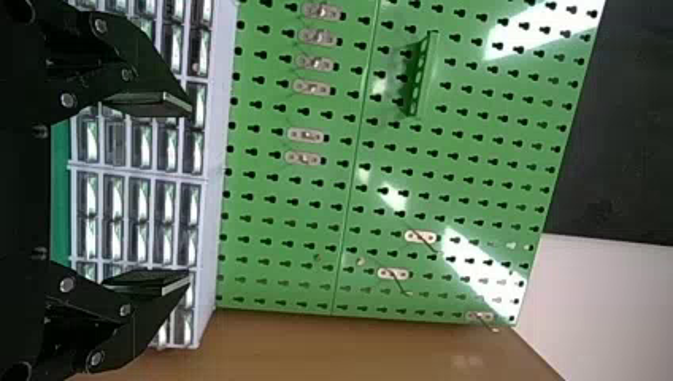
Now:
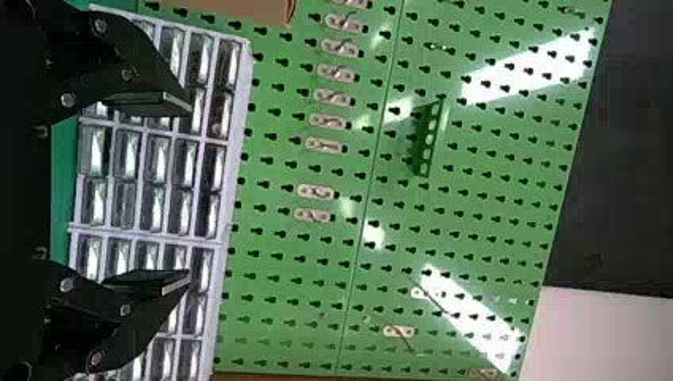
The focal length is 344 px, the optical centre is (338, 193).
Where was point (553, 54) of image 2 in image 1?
out of view
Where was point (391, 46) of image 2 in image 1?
out of view
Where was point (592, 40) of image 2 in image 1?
out of view
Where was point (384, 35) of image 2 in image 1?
out of view
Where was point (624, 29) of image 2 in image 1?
out of view
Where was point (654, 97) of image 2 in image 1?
out of view
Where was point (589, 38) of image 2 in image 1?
out of view
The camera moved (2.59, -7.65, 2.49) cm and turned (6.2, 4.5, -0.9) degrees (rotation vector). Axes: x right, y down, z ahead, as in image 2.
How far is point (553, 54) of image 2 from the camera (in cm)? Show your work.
In image 1: out of view, so can't triangulate
Estimated depth ≈ 79.6 cm
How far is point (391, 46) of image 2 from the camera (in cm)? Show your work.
In image 1: out of view, so can't triangulate
Estimated depth ≈ 72.6 cm
